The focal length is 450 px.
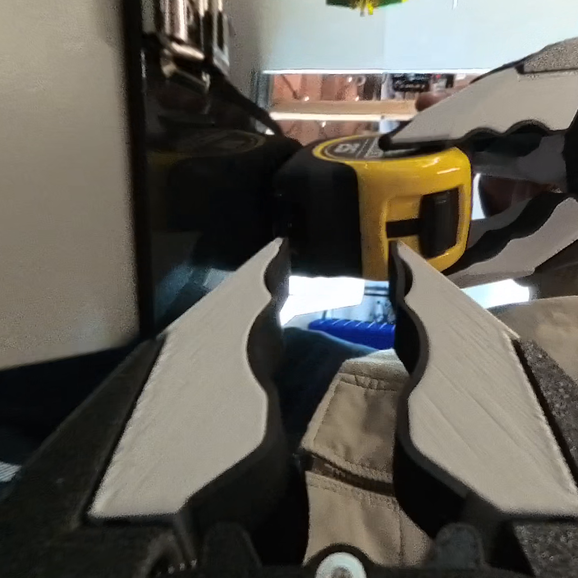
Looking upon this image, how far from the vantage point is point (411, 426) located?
0.239 ft

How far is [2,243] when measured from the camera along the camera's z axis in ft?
0.26

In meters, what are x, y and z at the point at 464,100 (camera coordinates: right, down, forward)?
(0.071, -0.075, 0.170)

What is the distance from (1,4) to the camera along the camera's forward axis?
0.07 meters

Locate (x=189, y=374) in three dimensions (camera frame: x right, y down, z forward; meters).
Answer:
(-0.017, 0.016, 0.088)

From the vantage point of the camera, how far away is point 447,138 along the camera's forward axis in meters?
0.17

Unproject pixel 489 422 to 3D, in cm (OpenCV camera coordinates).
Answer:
(3.4, 2.2, 7.2)

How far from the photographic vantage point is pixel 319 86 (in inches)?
29.56

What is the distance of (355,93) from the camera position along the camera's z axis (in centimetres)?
80.5

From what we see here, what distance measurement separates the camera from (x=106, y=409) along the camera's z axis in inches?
3.23

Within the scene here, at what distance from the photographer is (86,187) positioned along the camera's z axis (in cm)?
9.5

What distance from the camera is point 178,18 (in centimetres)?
11.7
